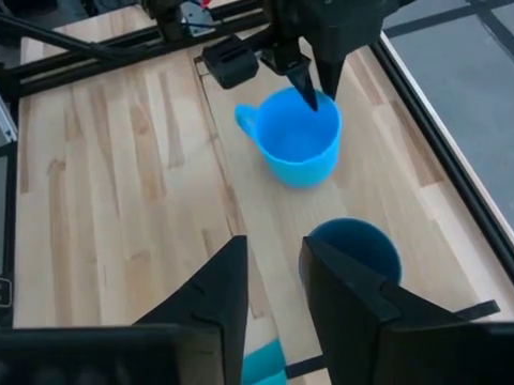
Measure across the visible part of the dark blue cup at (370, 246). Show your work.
Actual span ≈ 6.4 cm
Edges: (326, 222), (400, 263)
Span in the image = √((400 − 326)² + (263 − 222)²) = 85 px
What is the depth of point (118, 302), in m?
0.536
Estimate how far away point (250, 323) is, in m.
0.502
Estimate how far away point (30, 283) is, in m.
0.561
